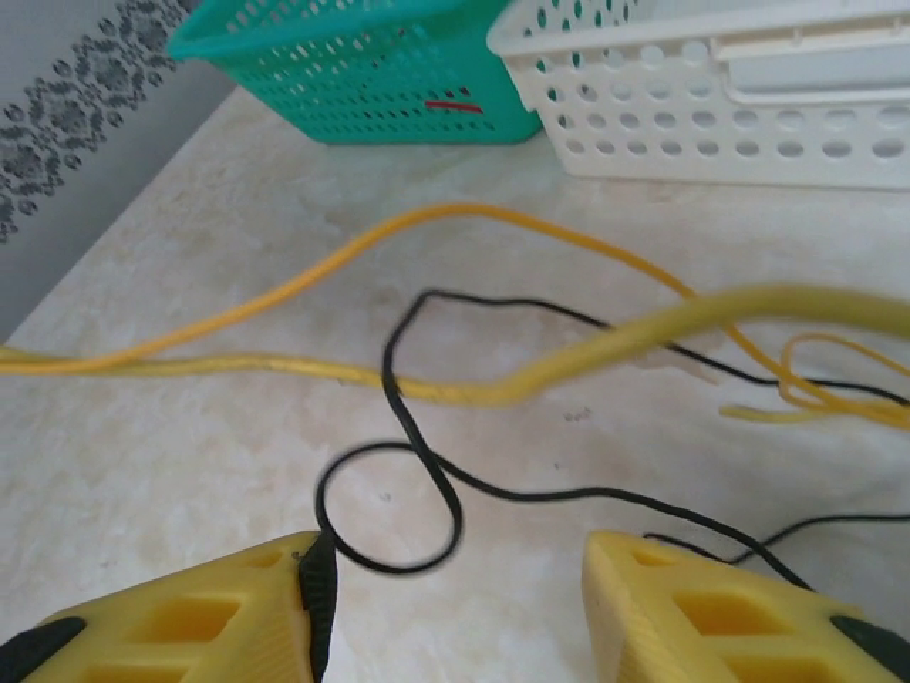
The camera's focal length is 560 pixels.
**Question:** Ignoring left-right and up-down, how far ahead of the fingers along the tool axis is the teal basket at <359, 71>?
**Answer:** approximately 26.2 cm

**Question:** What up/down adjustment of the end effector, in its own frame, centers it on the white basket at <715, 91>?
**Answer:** up 6.9 cm

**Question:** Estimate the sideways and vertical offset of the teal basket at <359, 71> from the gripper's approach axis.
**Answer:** left 5.1 cm; up 7.6 cm

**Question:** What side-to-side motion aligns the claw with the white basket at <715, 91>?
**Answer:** right 9.3 cm

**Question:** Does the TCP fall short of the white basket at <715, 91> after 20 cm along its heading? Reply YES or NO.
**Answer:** NO

